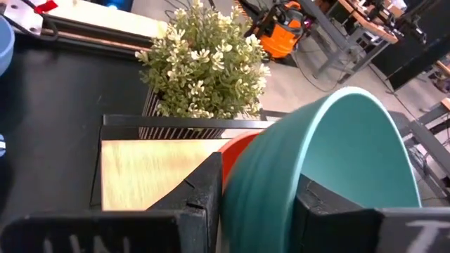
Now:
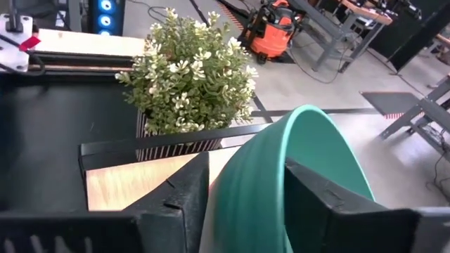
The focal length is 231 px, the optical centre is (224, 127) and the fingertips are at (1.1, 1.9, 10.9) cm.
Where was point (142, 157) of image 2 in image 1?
[146, 135]
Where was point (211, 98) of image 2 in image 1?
[223, 89]
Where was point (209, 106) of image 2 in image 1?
[221, 97]
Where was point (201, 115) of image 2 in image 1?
[212, 104]
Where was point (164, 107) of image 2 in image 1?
[178, 91]
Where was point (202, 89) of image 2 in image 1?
[216, 79]
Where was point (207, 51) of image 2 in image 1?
[228, 44]
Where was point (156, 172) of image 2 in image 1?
[165, 152]
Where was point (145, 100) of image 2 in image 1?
[161, 82]
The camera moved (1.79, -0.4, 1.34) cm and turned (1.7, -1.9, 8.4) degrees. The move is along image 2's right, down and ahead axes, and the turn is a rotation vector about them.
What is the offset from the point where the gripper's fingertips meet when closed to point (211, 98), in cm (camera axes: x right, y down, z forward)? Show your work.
Same point in image 1: (223, 89)
Lens distortion: small
With the camera's turn undone = (223, 89) rotated by (-1.7, 1.9, -8.4) degrees = (226, 96)
Parallax in x = 226 − 211 = 15 px
Pixels from centre = 226 − 224 = 2 px
Depth = (focal length × move right − pixels from centre × move ahead) / parallax = (231 × 1.79 − 2 × 1.34) / 15 = (413.49 − 2.68) / 15 = 410.81 / 15 = 27.4 cm
Right of the camera = (x − centre x) × depth / focal length = (211 − 224) × 27.4 / 231 = -1.5 cm
Down from the camera = (y − centre y) × depth / focal length = (98 − 127) × 27.4 / 231 = -3.4 cm
Offset = (right, down, depth) − fingertips = (-1.5, -3.4, 27.4) − (1.1, 1.9, 10.9) = (-2.6, -5.3, 16.5) cm
If I closed now, would that point be between the fingertips? no
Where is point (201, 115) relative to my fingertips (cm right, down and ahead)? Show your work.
Same point in image 1: (212, 104)
Lens distortion: small
With the camera's turn undone = (212, 104) rotated by (-1.7, 1.9, -8.4) degrees = (217, 112)
Parallax in x = 217 − 201 = 16 px
Pixels from centre = 217 − 224 = -7 px
Depth = (focal length × move right − pixels from centre × move ahead) / parallax = (231 × 1.79 − (-7) × 1.34) / 16 = (413.49 − (-9.38)) / 16 = 422.87 / 16 = 26.4 cm
Right of the camera = (x − centre x) × depth / focal length = (201 − 224) × 26.4 / 231 = -2.6 cm
Down from the camera = (y − centre y) × depth / focal length = (115 − 127) × 26.4 / 231 = -1.4 cm
Offset = (right, down, depth) − fingertips = (-2.6, -1.4, 26.4) − (1.1, 1.9, 10.9) = (-3.7, -3.3, 15.5) cm
If I closed now, would that point be between the fingertips? no
